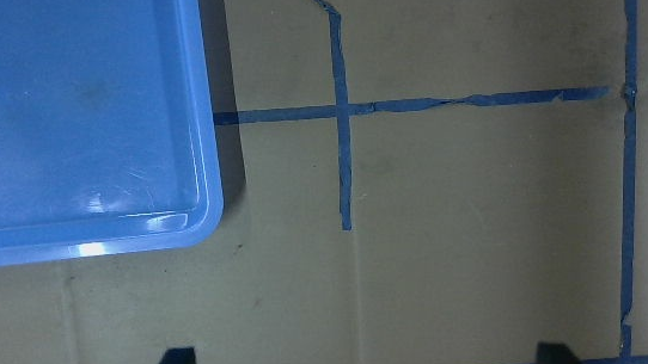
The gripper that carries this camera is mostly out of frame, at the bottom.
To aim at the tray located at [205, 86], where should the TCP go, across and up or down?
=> 10.2 cm left, 8.8 cm up
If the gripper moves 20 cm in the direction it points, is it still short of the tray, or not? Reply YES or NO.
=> YES
